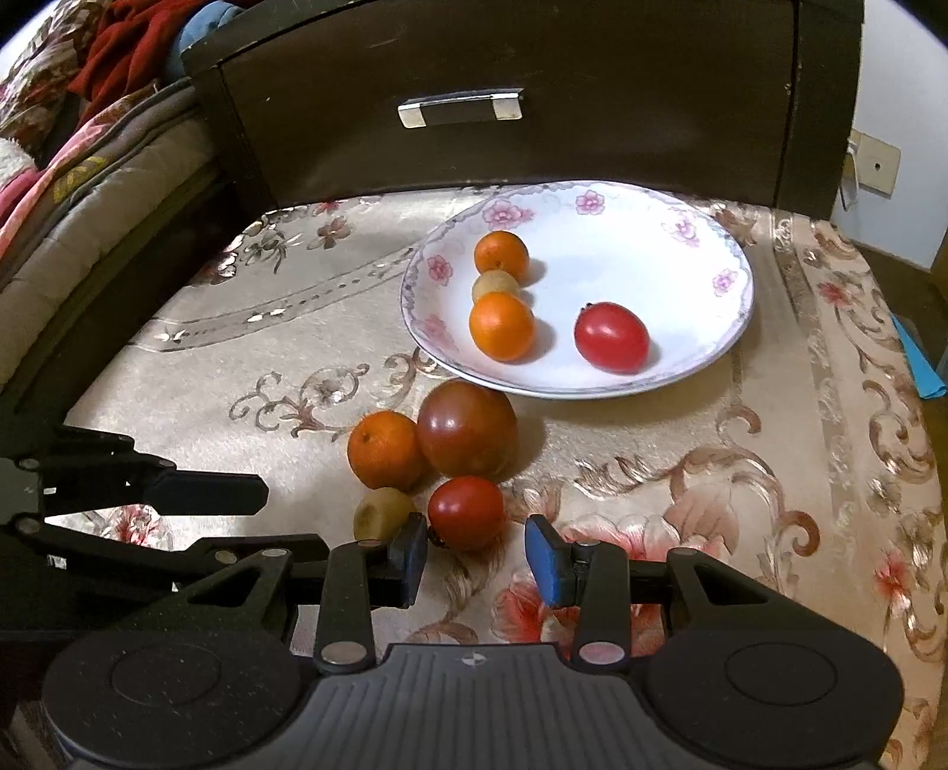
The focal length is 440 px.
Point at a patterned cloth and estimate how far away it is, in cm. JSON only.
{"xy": [788, 461], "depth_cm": 15.8}
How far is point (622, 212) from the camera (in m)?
0.251
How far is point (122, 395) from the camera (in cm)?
27.4
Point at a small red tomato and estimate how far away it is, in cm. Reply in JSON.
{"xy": [610, 335], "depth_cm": 18.1}
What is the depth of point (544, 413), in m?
0.202
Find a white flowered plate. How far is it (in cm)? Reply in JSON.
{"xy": [633, 247], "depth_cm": 24.4}
